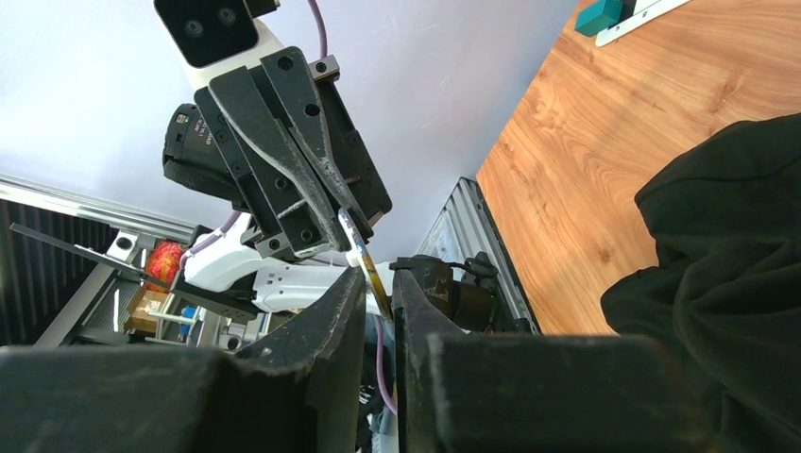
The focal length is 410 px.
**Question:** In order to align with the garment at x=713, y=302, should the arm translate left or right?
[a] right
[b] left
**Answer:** [a]

